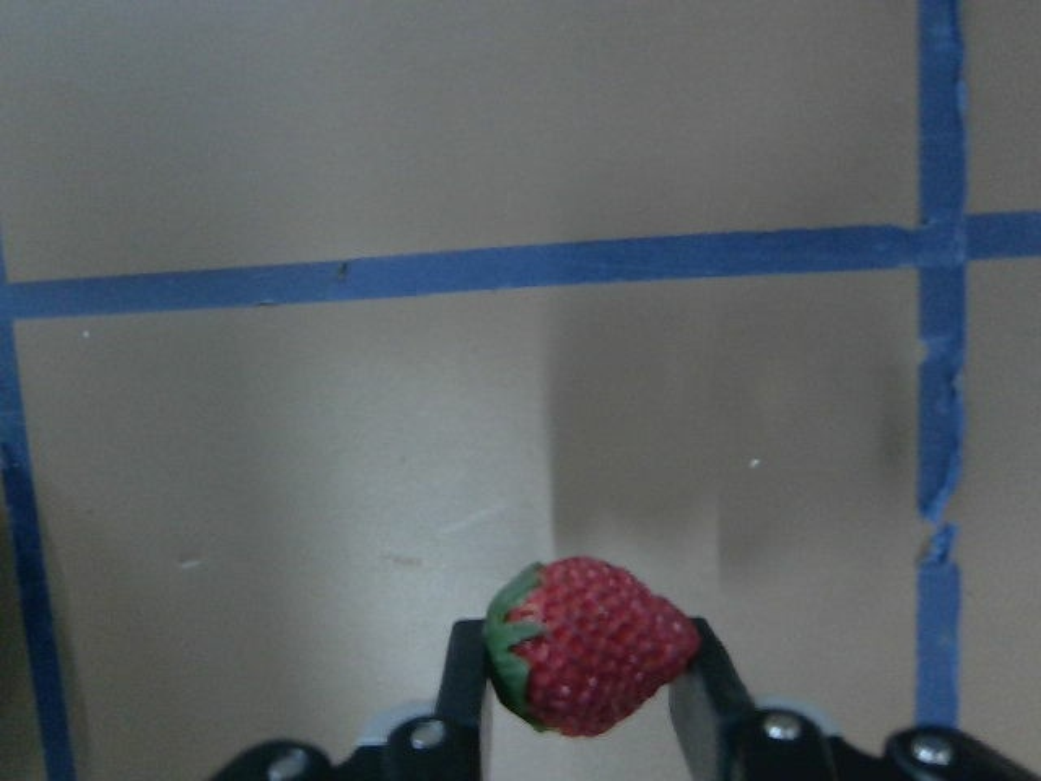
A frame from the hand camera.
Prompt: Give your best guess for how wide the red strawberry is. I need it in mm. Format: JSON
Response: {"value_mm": 34}

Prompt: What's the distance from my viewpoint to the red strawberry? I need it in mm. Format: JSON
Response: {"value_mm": 134}

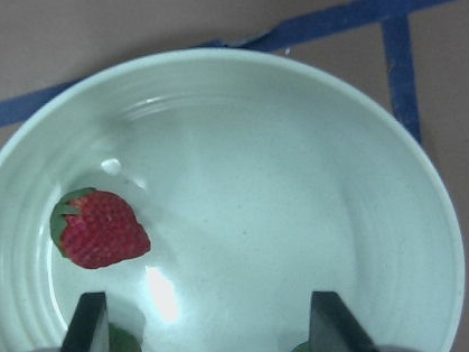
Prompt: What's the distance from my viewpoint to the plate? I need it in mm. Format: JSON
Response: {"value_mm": 210}

